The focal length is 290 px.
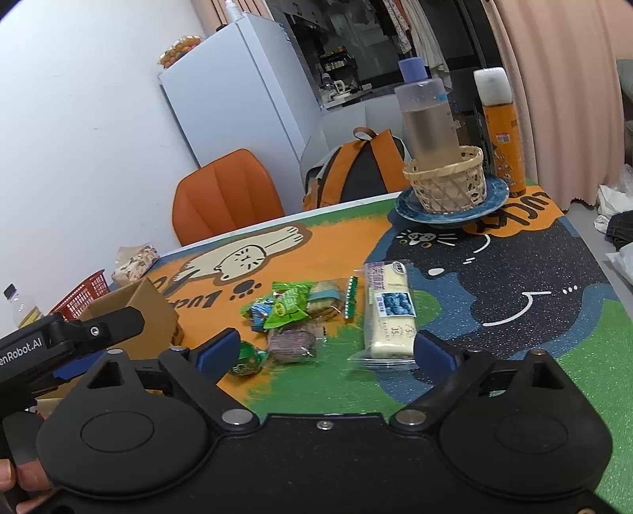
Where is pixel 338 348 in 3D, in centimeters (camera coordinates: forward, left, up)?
(26.6, -1.3, -8.2)

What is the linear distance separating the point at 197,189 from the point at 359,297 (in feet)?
3.615

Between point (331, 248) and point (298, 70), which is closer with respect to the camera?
point (331, 248)

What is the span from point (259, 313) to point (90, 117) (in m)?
1.130

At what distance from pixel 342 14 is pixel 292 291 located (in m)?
3.679

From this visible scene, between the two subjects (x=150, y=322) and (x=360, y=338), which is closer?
(x=360, y=338)

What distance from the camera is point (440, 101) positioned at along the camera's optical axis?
0.957 feet

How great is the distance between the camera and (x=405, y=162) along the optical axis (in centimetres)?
72.1

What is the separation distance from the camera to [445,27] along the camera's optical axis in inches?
83.52

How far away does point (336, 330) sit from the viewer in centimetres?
28.8

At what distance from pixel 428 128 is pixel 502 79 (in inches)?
5.03

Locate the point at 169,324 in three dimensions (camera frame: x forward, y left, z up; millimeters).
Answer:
(341, 203, -83)

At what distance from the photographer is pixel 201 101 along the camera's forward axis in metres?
1.084

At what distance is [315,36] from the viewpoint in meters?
2.509

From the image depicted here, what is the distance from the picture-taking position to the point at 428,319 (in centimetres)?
25.4

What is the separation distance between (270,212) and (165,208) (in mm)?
465

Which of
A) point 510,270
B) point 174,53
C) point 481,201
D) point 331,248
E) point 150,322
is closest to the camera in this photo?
point 510,270

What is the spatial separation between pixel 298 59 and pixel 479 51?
6.915ft

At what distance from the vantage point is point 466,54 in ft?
7.278

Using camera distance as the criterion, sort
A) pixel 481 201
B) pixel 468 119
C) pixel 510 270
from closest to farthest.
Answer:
1. pixel 510 270
2. pixel 481 201
3. pixel 468 119

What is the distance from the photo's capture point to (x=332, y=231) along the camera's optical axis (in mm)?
483

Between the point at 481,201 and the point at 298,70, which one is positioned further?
the point at 298,70

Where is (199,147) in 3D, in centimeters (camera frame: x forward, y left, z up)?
(121.9, 58.1, 52.7)
